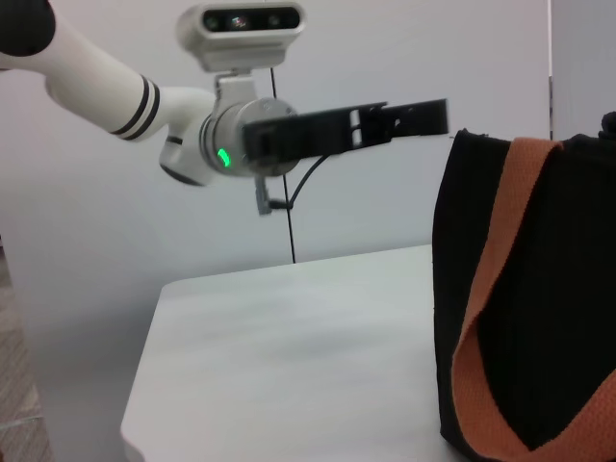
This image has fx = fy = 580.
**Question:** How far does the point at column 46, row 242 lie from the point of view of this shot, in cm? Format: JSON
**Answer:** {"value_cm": 81.8}

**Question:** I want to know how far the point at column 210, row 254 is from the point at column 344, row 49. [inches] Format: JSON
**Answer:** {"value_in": 13.6}

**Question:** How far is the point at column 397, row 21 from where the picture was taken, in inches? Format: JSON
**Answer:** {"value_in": 31.3}

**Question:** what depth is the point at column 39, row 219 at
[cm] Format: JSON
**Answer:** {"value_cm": 80.8}

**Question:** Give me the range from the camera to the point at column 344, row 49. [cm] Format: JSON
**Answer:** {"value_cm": 79.3}

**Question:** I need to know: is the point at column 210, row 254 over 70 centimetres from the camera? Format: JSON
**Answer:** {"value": true}

